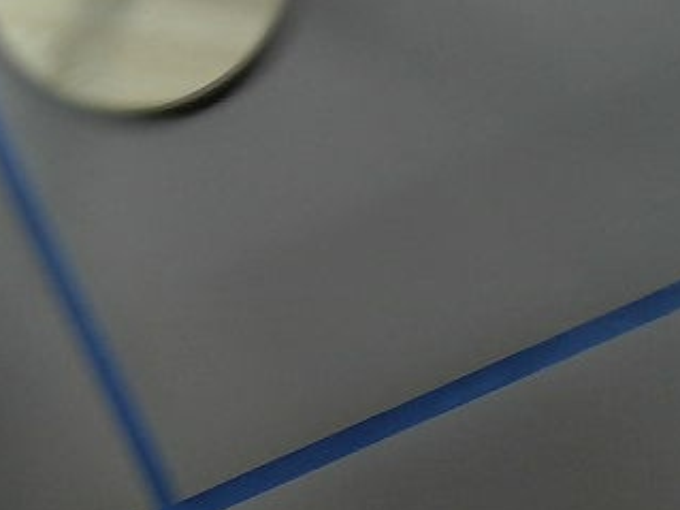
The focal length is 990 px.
Pixel x=241, y=327 sits 15 inches from the camera.
The distance between the camera and pixel x=672, y=11 comes out to 15 inches.
Measured from the camera, pixel x=521, y=476 is 15 inches away.
From where the picture was taken, pixel x=627, y=137 is about 15 inches away.
From where the picture was taken, pixel x=340, y=447 is about 15 inches away.
As the crow flies, pixel x=241, y=327 to pixel x=521, y=476 is 5 inches.
The distance between the camera and pixel x=333, y=468 comes out to 15 inches.
